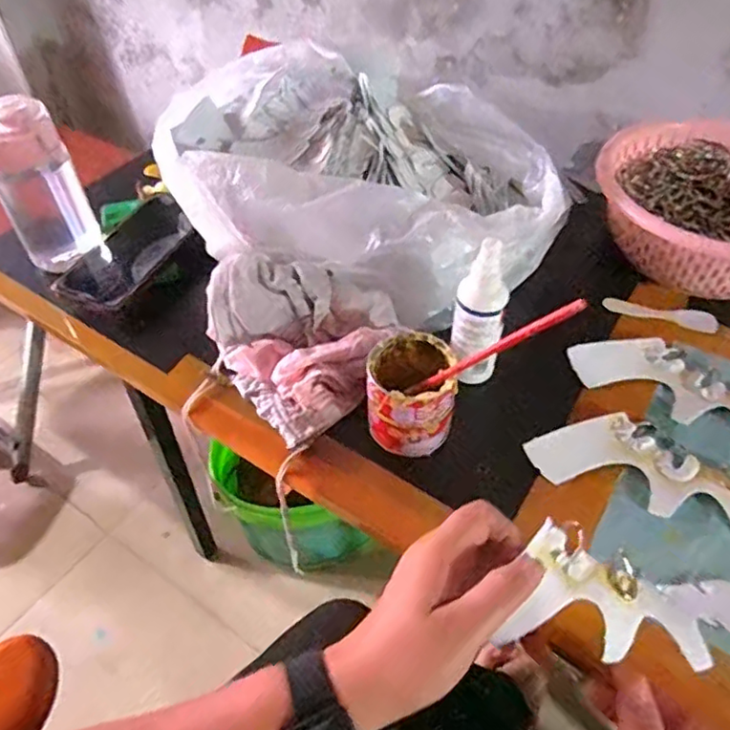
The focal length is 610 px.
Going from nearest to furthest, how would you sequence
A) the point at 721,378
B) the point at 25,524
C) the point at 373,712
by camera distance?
the point at 373,712
the point at 721,378
the point at 25,524

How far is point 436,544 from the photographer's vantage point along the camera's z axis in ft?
1.097

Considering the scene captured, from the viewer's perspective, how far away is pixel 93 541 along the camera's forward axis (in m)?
1.174

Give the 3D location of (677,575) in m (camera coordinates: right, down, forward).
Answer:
(0.206, 0.138, 0.401)

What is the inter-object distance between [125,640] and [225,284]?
2.792 ft

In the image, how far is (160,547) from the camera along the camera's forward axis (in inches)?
45.70

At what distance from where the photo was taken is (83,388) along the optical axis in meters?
1.439

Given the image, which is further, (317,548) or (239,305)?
(317,548)

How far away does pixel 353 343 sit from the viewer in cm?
46.8

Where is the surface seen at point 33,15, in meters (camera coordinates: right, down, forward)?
(-0.686, -0.724, 1.265)

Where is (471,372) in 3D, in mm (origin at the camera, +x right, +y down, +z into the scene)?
(87, 6, 498)

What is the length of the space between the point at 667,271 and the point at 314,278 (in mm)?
320

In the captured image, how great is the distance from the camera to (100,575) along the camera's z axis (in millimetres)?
1139

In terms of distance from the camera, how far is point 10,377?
1507 mm

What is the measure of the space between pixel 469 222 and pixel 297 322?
0.539ft

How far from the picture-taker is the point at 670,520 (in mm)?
421

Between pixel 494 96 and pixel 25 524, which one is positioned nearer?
pixel 494 96

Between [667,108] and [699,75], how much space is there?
49 mm

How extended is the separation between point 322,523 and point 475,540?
70.4 cm

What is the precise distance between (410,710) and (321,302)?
29.3 cm

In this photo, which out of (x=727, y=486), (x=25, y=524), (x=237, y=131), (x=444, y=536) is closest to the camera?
(x=444, y=536)

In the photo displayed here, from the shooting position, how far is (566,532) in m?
0.366

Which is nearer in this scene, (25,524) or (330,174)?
(330,174)
